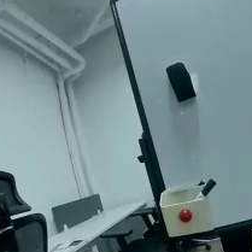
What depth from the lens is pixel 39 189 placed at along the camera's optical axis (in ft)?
5.674

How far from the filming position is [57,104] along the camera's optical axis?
2570mm

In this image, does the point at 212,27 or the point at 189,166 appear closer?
the point at 189,166

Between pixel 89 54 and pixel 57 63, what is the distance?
570 mm

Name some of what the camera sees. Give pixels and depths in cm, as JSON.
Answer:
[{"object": "box", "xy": [185, 209], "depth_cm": 35.9}]

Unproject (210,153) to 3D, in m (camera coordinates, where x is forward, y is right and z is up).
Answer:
(0.458, 0.228, -0.069)

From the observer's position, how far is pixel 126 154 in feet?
7.790

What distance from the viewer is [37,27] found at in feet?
6.415

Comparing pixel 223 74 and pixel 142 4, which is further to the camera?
pixel 142 4

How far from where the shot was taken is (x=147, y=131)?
0.541m

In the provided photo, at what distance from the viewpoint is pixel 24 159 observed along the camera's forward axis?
1.742 metres

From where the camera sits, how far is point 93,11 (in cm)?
261.1

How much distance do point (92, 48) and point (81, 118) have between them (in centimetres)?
112.8

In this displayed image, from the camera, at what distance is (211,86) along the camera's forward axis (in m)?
0.491

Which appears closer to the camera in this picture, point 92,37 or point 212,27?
point 212,27

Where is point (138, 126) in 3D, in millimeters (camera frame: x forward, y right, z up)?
(2381, 152, 3)

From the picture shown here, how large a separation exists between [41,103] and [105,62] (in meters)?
1.096

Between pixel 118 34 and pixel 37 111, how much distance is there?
1.829m
